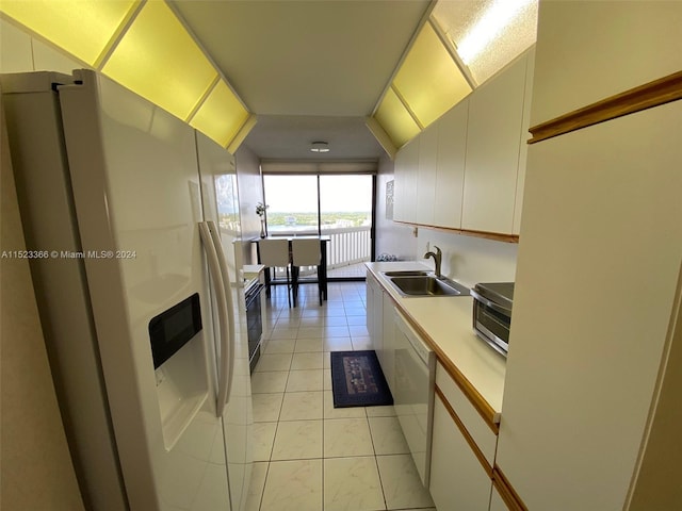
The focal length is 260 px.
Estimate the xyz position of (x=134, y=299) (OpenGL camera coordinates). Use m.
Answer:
(-0.47, -0.10, -0.60)

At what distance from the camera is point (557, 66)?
567mm

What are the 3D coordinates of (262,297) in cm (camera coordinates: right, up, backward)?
(-87, -47, -296)

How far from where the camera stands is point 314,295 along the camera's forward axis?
4.96 meters

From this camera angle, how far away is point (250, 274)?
2.82 metres

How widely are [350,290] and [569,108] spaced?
4.82m

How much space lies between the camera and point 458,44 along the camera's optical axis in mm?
1602

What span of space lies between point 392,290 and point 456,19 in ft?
5.66

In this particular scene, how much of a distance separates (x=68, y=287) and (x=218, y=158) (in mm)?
745

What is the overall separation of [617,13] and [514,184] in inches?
31.2

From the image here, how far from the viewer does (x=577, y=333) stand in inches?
21.4

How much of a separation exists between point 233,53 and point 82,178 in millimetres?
1791

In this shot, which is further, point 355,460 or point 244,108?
point 244,108

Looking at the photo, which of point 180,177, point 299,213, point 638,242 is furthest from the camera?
point 299,213

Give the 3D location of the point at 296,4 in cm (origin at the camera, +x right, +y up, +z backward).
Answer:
(-23, 133, -140)

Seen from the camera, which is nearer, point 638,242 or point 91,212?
point 638,242

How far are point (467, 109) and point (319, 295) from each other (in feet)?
12.3

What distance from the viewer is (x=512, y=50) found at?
4.61 feet

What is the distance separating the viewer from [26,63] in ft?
3.21

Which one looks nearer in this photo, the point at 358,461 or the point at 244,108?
the point at 358,461

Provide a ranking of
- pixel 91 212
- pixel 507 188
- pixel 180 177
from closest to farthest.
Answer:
1. pixel 91 212
2. pixel 180 177
3. pixel 507 188

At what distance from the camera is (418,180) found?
2.38 meters

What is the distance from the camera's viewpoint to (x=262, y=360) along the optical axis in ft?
9.37
